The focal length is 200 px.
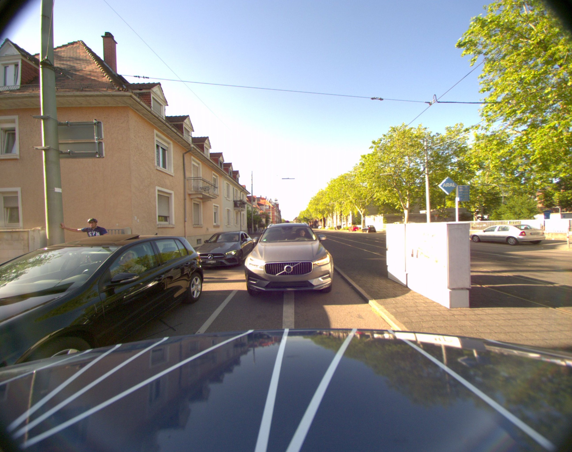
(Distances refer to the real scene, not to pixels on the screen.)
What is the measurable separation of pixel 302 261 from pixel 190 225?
43.3ft

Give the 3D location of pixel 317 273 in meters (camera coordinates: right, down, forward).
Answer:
(0.60, 0.90, 3.98)

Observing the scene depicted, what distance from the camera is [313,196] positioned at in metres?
79.4

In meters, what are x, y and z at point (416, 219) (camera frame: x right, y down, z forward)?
(28.06, -1.97, 43.50)

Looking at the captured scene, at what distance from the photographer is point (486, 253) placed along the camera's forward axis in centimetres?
981

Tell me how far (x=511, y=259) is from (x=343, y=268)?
6.98 metres

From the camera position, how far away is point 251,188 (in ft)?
127

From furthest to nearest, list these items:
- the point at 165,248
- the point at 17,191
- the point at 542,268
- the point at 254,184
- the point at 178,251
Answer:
the point at 254,184 > the point at 17,191 > the point at 542,268 > the point at 178,251 > the point at 165,248

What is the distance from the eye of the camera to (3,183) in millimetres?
9232

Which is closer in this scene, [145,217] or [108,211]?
[108,211]

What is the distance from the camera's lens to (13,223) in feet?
31.9

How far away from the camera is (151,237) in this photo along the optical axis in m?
10.6

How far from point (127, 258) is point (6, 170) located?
1269 cm

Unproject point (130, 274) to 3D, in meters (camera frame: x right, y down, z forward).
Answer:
(-2.40, 0.71, 3.09)

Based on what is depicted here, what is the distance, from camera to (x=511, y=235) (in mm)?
13805

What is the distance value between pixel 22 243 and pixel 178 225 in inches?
294

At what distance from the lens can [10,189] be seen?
30.3 ft

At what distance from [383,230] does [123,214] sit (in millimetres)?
42093

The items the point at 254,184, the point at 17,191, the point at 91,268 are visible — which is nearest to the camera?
the point at 91,268

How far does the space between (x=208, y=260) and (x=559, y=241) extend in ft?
75.0

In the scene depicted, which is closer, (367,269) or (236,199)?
(367,269)

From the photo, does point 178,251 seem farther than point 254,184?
No

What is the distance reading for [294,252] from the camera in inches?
181
